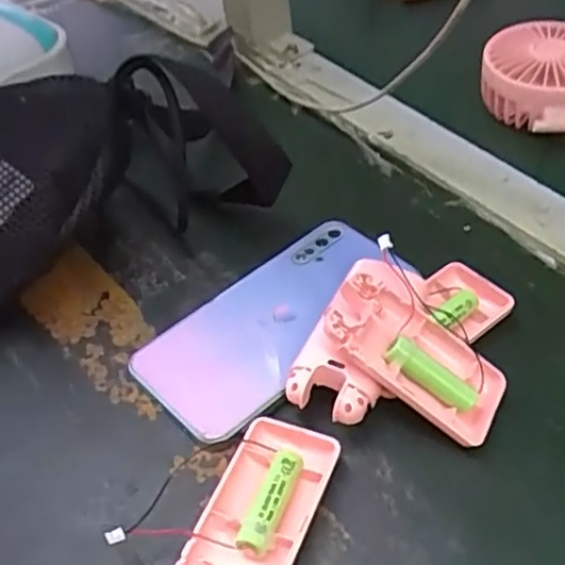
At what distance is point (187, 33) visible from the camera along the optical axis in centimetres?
69.6

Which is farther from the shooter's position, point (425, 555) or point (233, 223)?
point (233, 223)

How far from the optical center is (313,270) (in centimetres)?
41.3

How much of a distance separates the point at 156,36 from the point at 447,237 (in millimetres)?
414

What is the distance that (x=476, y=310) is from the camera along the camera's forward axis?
379 millimetres

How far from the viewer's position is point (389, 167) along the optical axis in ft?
1.618

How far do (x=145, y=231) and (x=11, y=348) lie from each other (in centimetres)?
11.0

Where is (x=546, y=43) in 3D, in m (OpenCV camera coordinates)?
(0.184, -0.166, 0.492)

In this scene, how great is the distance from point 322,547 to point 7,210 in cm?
24.7

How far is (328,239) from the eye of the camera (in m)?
0.424

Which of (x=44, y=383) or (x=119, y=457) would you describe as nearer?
(x=119, y=457)

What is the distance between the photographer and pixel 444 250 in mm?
429

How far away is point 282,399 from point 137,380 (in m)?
0.079

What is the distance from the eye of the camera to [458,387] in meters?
0.335

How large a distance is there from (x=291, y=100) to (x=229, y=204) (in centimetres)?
15.6

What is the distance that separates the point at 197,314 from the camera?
38.6 centimetres

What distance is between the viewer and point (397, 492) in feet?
1.048

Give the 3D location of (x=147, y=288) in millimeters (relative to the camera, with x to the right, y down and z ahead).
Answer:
(-82, 4, 428)

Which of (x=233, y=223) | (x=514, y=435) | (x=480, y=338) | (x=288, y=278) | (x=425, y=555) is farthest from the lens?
(x=233, y=223)

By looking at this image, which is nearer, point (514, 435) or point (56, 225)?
point (514, 435)

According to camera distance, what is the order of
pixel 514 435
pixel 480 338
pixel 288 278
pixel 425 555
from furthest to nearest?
1. pixel 288 278
2. pixel 480 338
3. pixel 514 435
4. pixel 425 555

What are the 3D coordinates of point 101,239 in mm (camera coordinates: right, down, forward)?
(-114, -26, 449)

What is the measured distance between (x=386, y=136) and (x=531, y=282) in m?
0.161
